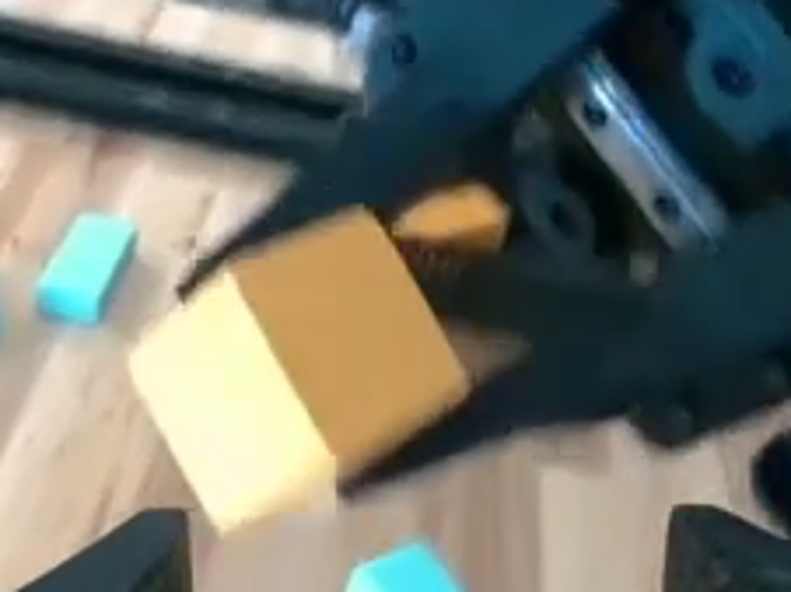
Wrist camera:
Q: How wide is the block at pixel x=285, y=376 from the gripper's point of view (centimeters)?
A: Around 4.0 cm, I'd say.
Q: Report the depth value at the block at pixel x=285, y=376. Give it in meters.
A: 0.141 m.
